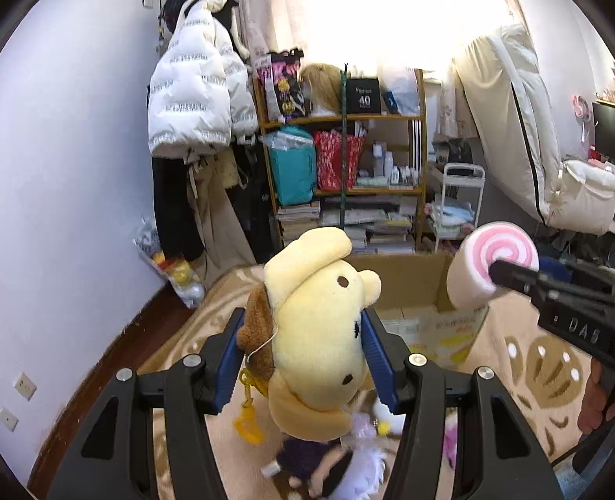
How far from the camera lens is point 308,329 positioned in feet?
0.321

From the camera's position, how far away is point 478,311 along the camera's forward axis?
228mm

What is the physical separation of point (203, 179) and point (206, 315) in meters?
0.652

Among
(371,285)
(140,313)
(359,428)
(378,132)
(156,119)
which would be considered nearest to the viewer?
(371,285)

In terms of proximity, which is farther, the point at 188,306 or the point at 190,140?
the point at 188,306

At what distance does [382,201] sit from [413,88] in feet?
1.805

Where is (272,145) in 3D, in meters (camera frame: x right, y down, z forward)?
(-0.138, -0.416, 0.897)

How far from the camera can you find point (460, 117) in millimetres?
887

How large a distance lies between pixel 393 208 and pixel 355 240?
24.7 centimetres

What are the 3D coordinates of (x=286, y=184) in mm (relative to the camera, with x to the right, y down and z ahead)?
(-88, -273, 996)

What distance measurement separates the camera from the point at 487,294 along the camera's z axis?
13.8 cm

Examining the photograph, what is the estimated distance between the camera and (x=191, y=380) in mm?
62

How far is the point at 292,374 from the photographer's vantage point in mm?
94

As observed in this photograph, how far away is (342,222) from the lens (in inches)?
38.55

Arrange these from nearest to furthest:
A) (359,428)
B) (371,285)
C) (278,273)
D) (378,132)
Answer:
(278,273)
(371,285)
(359,428)
(378,132)

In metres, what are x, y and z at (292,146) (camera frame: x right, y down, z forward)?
(-0.059, -0.410, 0.901)

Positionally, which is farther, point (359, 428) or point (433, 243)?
point (433, 243)

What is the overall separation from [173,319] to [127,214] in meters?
0.578

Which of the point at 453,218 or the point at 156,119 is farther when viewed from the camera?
the point at 453,218

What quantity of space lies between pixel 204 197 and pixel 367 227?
0.743m

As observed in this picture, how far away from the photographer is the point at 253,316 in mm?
100

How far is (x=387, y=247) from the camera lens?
1145 mm
